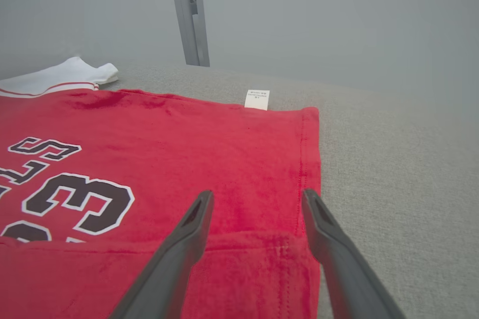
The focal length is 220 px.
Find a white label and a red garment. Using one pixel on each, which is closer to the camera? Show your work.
White label: at (257, 95), depth ≈ 27.3 cm
Red garment: at (117, 154), depth ≈ 18.9 cm
Comparison: 18.9 < 27.3
Answer: red garment
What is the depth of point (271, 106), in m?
0.269
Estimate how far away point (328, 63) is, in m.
0.557
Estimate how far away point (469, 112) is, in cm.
54.7
